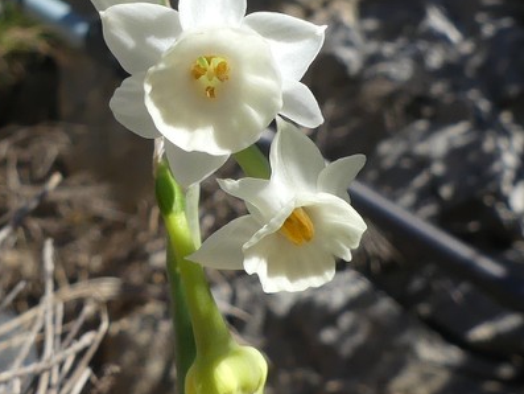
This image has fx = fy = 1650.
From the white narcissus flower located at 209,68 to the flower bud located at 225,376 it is 53 mm.
